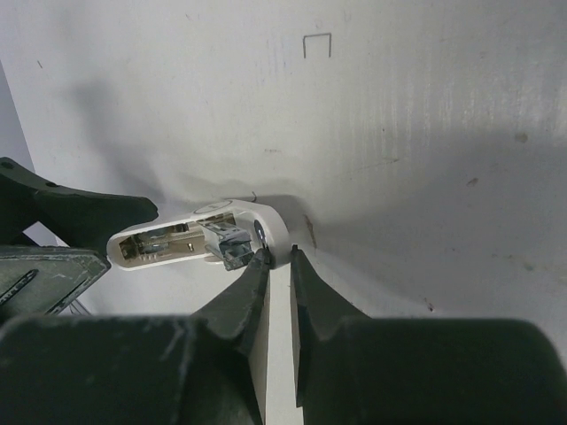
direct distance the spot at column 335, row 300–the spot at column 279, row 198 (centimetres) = 8.0
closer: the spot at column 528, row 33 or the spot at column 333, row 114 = spot at column 528, row 33
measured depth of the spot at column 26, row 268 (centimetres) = 17.2
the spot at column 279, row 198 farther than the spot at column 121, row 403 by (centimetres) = 13.3
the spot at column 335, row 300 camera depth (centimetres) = 8.9
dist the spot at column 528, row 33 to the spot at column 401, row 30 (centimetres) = 3.3
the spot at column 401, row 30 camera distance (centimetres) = 10.3
